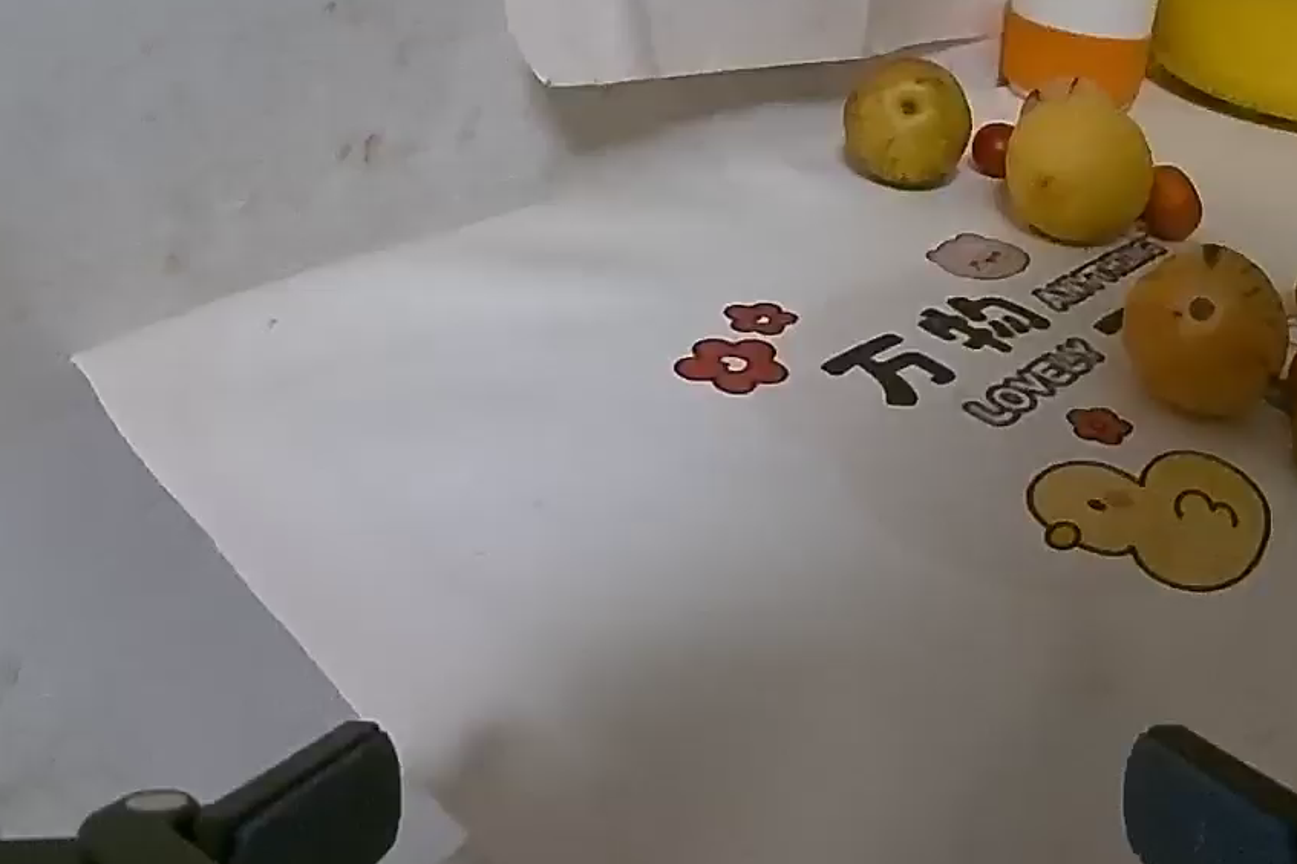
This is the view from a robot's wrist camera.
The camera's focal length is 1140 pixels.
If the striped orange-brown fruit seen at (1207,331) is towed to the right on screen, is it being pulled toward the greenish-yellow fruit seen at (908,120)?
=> no
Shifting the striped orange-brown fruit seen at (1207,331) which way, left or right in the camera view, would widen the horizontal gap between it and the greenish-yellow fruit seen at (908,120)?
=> right
